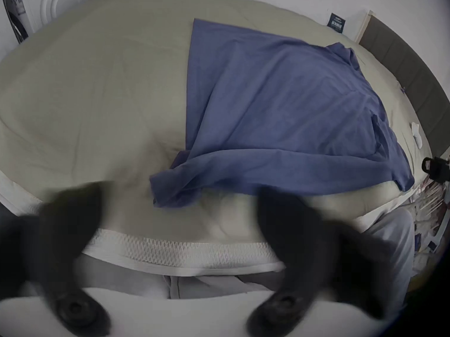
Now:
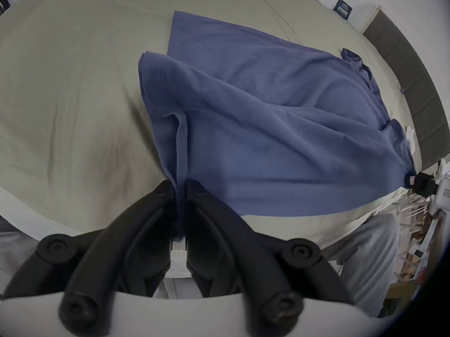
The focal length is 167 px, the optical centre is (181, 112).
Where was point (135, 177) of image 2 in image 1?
[147, 172]
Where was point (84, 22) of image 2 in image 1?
[102, 54]
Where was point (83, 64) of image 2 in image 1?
[104, 87]
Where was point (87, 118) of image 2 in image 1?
[108, 128]
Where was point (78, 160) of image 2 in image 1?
[99, 160]
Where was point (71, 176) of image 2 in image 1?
[92, 173]
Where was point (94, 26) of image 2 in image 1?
[111, 57]
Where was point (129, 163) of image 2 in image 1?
[143, 161]
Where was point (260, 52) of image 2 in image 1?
[250, 72]
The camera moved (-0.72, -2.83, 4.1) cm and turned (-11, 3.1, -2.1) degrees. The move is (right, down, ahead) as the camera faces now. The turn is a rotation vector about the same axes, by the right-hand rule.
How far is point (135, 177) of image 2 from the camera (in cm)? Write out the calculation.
In image 1: (147, 172)
Lens distortion: too large to triangulate
Estimated depth ≈ 14.2 cm
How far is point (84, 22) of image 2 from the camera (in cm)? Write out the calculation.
In image 1: (102, 54)
Lens distortion: too large to triangulate
Estimated depth ≈ 23.6 cm
